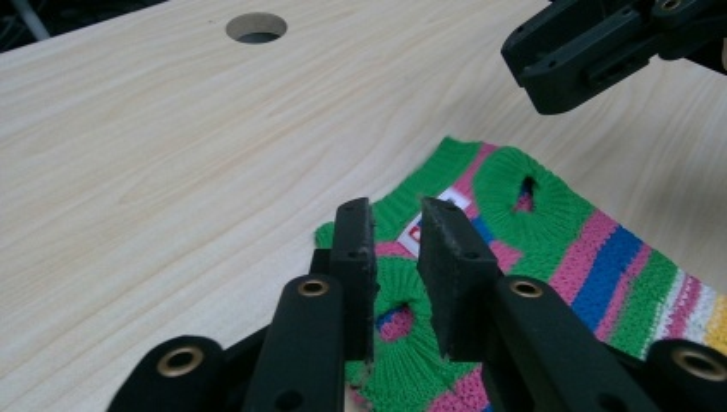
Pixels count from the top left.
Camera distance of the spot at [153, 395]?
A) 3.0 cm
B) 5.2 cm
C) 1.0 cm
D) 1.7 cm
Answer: B
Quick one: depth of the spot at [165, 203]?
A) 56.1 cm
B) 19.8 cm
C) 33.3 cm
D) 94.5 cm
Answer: B
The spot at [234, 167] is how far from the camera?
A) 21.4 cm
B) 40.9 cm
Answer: A
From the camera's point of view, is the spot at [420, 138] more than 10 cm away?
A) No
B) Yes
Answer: B
